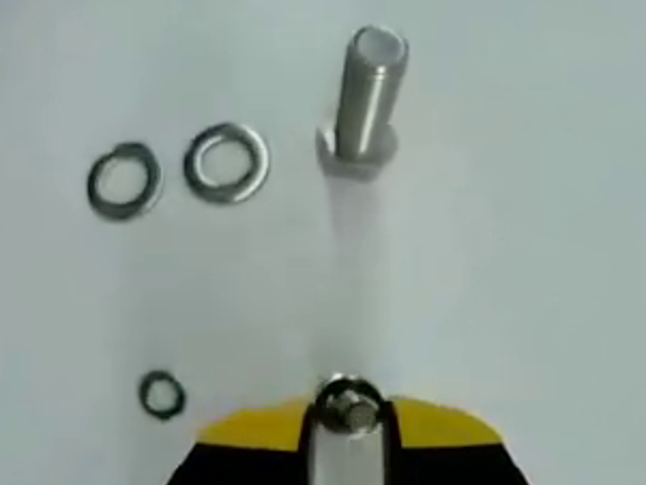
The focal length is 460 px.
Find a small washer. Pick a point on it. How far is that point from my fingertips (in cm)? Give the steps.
Where the fingertips would meet: pixel (345, 410), depth ~ 12.5 cm
Small washer: pixel (237, 134), depth ~ 19.1 cm
Forward = object depth - fingertip depth = 19.1 - 12.5 = 6.6 cm
Right of the fingertips ~ -4.5 cm
Down from the fingertips ~ -9.1 cm
Total distance = sqrt(forward**2 + right**2 + down**2) = sqrt(6.6**2 + (-4.5)**2 + (-9.1)**2) = 12.1 cm
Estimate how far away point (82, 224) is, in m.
0.17
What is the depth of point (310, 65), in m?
0.21
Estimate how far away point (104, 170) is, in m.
0.18
